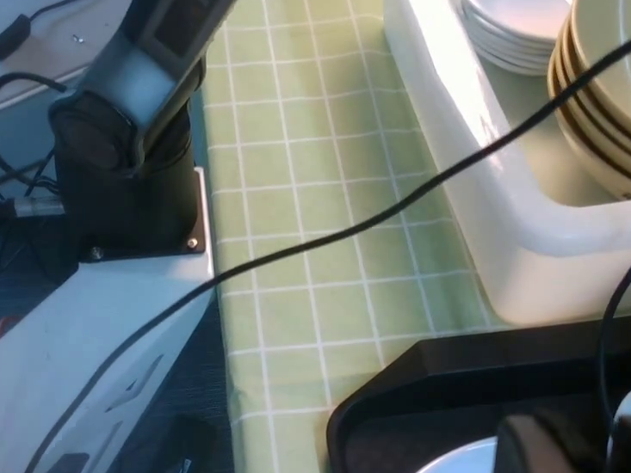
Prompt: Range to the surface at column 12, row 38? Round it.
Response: That's 91cm.

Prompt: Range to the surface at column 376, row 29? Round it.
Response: That's 74cm.

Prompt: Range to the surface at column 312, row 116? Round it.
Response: That's 67cm.

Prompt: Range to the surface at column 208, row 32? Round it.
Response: That's 41cm.

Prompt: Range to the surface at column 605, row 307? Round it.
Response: That's 53cm.

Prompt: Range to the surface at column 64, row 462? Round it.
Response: That's 59cm.

